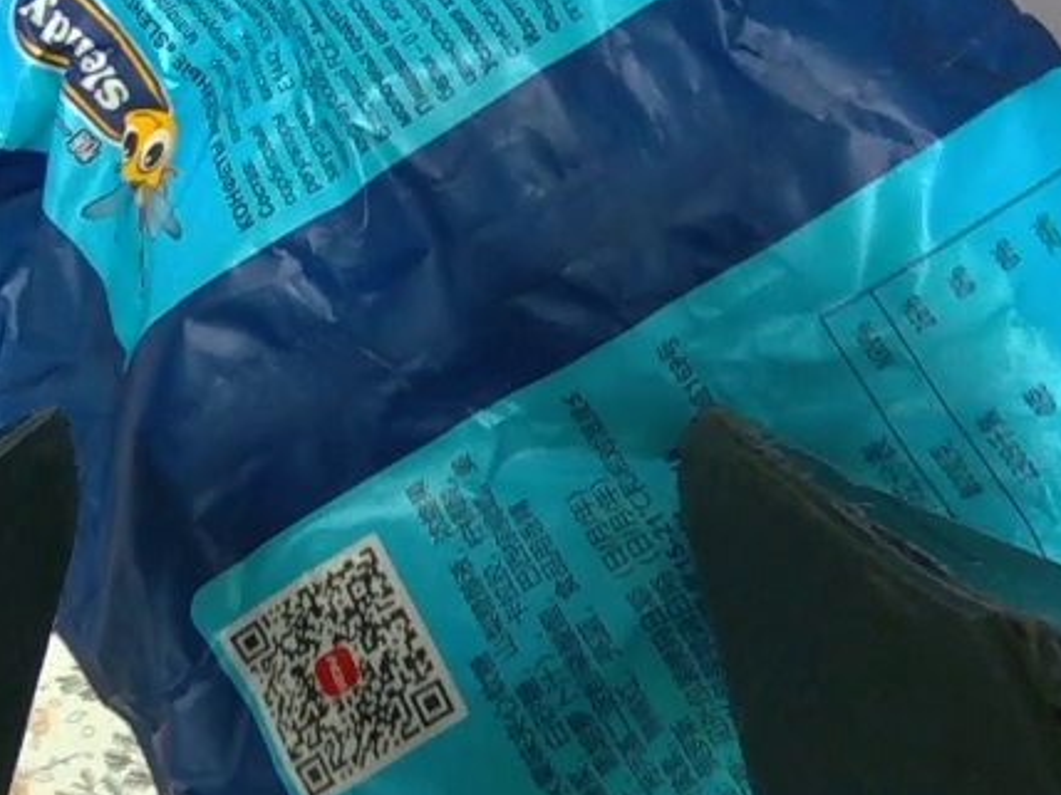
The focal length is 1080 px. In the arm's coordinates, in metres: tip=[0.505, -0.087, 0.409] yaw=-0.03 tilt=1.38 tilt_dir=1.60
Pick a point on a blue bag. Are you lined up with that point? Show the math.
Blue bag: at (529, 125)
Going straight down, the gripper lands at: (391, 449)
Offset right in the image ~ 0.026 m
Offset up in the image ~ 0.039 m
Image right, in the arm's axes = (cos(yaw), sin(yaw)) = (cos(-0.03), sin(-0.03)) = (1.000, -0.030)
Image up, in the arm's axes = (-sin(yaw), cos(yaw)) = (0.030, 1.000)
Move = offset right * image right + offset up * image up = 0.026 * (1.000, -0.030) + 0.039 * (0.030, 1.000) = (0.027, 0.038) m
Goal = tip + move = (0.505, -0.087) + (0.027, 0.038) = (0.532, -0.049) m
Distance to move = sqrt(0.027**2 + 0.038**2) = 0.047 m
Lined up (within 0.02 m)? 0.047 >= 0.02, so no
